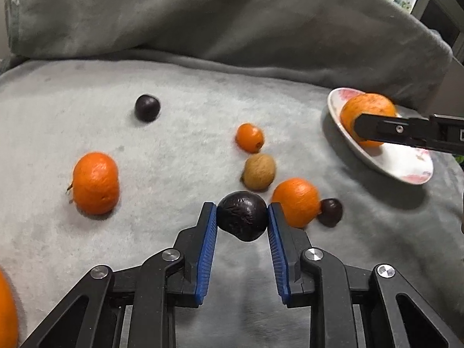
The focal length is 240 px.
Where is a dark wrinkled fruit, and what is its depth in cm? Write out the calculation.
Position in the image: (242, 215)
Edges: (231, 235), (255, 193)
Size in the image = √((255 − 231)² + (235 − 193)²) = 48 px
Real size ≈ 2.4 cm
Distance = focal length × real size / size in the image = 240 × 2.4 / 48 = 12.0 cm
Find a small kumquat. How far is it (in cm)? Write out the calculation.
Position in the image: (249, 136)
Edges: (236, 131), (263, 145)
Size in the image = √((263 − 236)² + (145 − 131)²) = 30 px
Real size ≈ 2.7 cm
Distance = focal length × real size / size in the image = 240 × 2.7 / 30 = 21.6 cm
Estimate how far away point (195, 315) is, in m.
0.110
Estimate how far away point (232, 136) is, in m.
0.228
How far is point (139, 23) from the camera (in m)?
0.237
